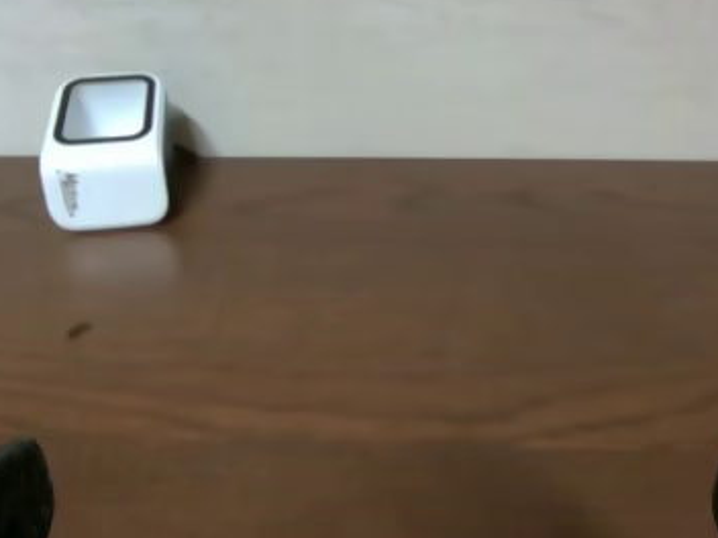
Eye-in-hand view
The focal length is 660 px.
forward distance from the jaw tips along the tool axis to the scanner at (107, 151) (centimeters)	39.4
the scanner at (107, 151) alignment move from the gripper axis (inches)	left by 7.7, down by 2.4
